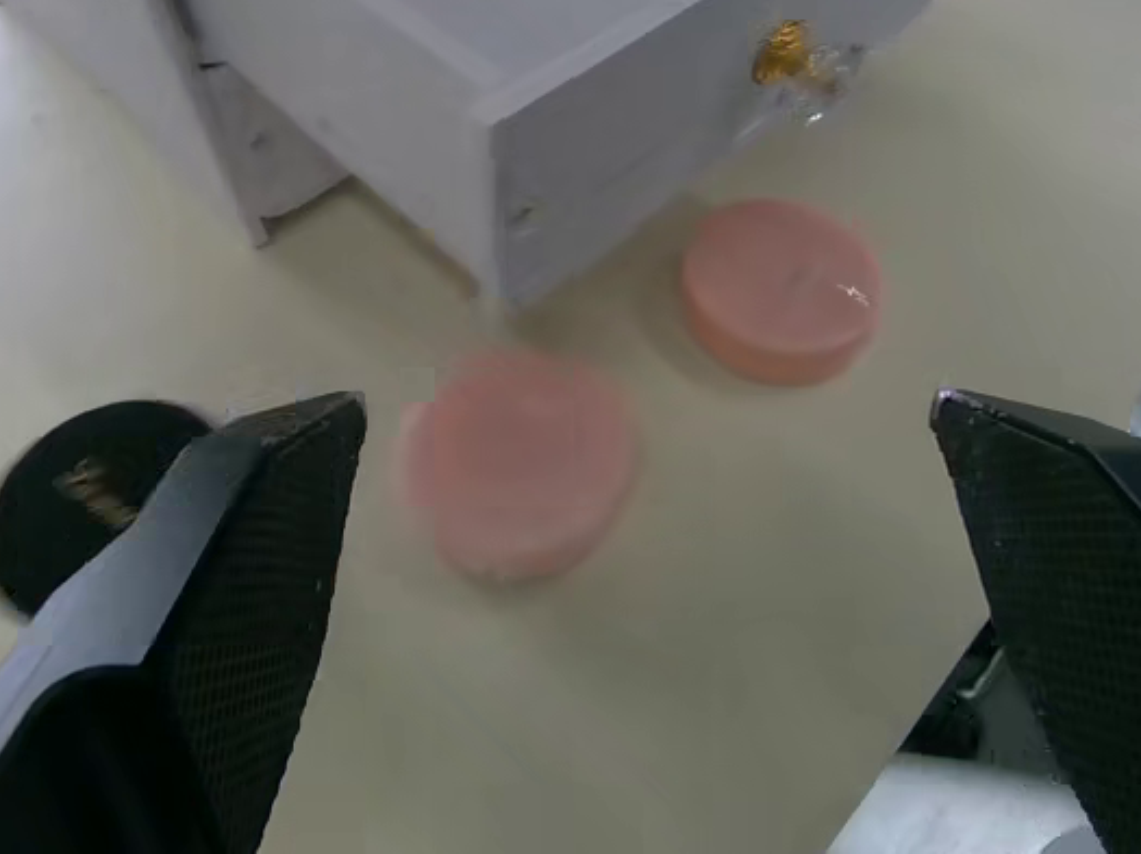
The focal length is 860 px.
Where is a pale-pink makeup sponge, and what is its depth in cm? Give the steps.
Pixel: (779, 279)
Edges: (683, 293), (879, 293)
Span in pixels = 879 - 683 = 196 px
Physical span ≈ 5.5 cm
Depth = focal length × physical span / span in pixels = 860 × 5.5 / 196 = 24.1 cm
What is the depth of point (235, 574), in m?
0.065
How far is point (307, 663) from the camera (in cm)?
8.0
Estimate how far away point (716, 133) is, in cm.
17.7
